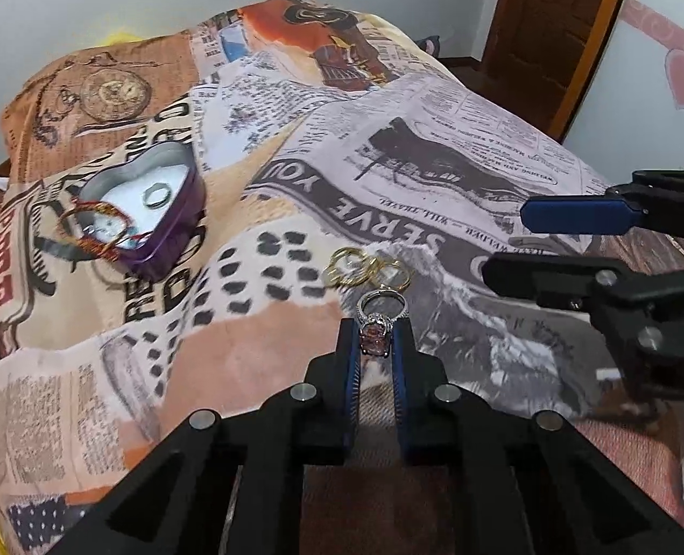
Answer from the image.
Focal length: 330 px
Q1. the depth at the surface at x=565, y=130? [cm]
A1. 95.4 centimetres

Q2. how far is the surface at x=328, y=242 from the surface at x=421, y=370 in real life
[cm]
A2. 8.8 centimetres

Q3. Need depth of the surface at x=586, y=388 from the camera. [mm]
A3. 88 millimetres

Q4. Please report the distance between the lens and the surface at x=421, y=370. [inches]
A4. 3.6 inches

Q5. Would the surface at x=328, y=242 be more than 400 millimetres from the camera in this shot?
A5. no

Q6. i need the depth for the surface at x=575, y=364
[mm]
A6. 97 millimetres

